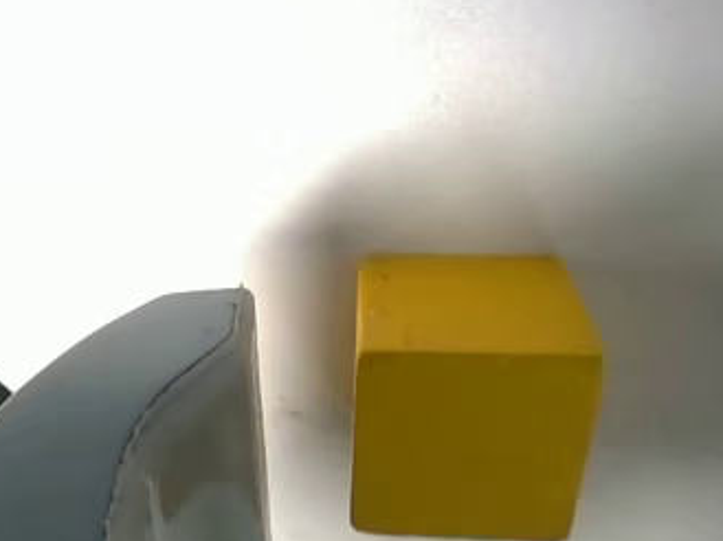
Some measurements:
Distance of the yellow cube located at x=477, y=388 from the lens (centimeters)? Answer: It's roughly 13.8 cm from the lens.
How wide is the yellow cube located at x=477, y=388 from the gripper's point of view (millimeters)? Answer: About 38 mm across.
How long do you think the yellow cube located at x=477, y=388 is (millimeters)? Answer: 54 mm end to end.
